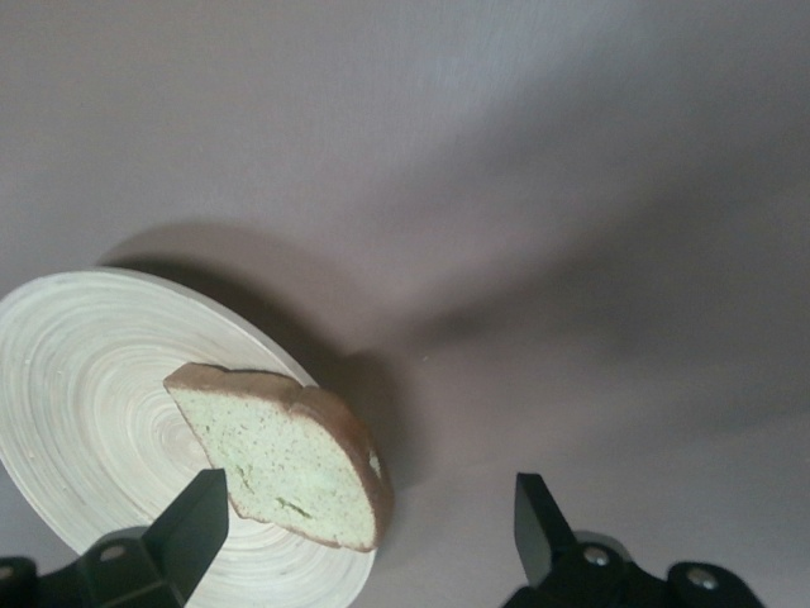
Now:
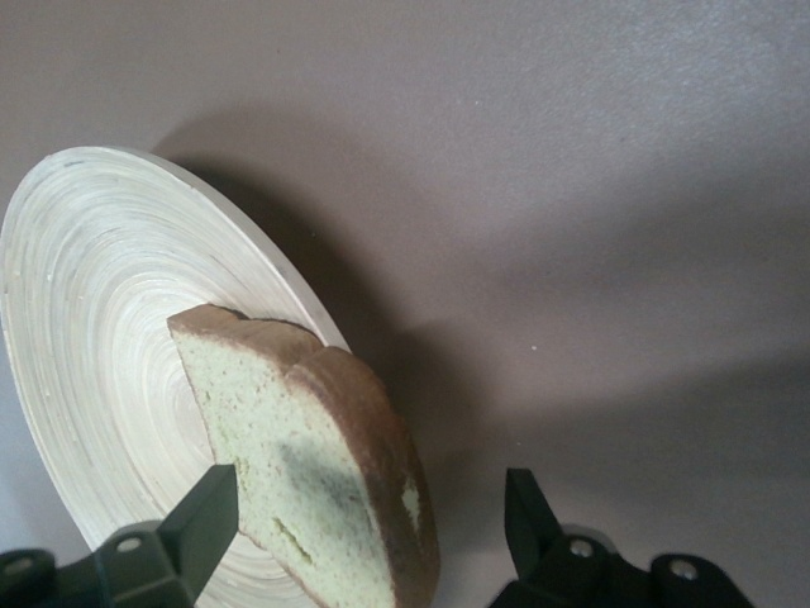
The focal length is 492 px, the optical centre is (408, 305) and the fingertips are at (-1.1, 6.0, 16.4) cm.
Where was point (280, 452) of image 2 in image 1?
[283, 455]
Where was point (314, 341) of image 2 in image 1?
[295, 384]
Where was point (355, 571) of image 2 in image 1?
[346, 511]
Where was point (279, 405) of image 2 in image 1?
[282, 427]
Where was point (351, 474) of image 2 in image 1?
[339, 456]
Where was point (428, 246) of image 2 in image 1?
[353, 307]
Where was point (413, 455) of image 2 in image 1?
[371, 438]
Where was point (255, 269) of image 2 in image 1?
[239, 341]
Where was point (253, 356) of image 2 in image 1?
[259, 401]
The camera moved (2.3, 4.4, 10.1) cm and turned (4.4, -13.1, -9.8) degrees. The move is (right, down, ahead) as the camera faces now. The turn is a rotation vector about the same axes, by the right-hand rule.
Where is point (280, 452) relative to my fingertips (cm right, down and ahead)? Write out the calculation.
Match in image 1: (283, 455)
Lens distortion: small
Corrected for the turn = (283, 455) rotated by (-4.4, 13.1, 9.8) degrees = (370, 477)
Parallax in x = 370 - 280 = 90 px
Pixels from centre = 370 - 408 = -38 px
Depth = (focal length * move right - pixels from centre * move ahead) / parallax = (492 * 2.3 - (-38) * 10.1) / 90 = (1131.6 - (-383.8)) / 90 = 1515.4 / 90 = 16.8 cm
Right of the camera = (x - centre x) * depth / focal length = (280 - 408) * 16.8 / 492 = -4.4 cm
Down from the camera = (y - centre y) * depth / focal length = (452 - 305) * 16.8 / 492 = 5.0 cm
Offset = (right, down, depth) - fingertips = (-4.4, 5.0, 16.8) - (-1.1, 6.0, 16.4) = (-3.3, -1.0, 0.4) cm
Between the fingers? maybe
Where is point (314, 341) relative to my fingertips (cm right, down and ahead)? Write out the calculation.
Match in image 1: (295, 384)
Lens distortion: small
Corrected for the turn = (295, 384) rotated by (-4.4, 13.1, 9.8) degrees = (393, 410)
Parallax in x = 393 - 314 = 79 px
Pixels from centre = 393 - 408 = -15 px
Depth = (focal length * move right - pixels from centre * move ahead) / parallax = (492 * 2.3 - (-15) * 10.1) / 79 = (1131.6 - (-151.5)) / 79 = 1283.1 / 79 = 16.2 cm
Right of the camera = (x - centre x) * depth / focal length = (314 - 408) * 16.2 / 492 = -3.1 cm
Down from the camera = (y - centre y) * depth / focal length = (341 - 305) * 16.2 / 492 = 1.2 cm
Offset = (right, down, depth) - fingertips = (-3.1, 1.2, 16.2) - (-1.1, 6.0, 16.4) = (-2.0, -4.8, -0.2) cm
Between the fingers? no
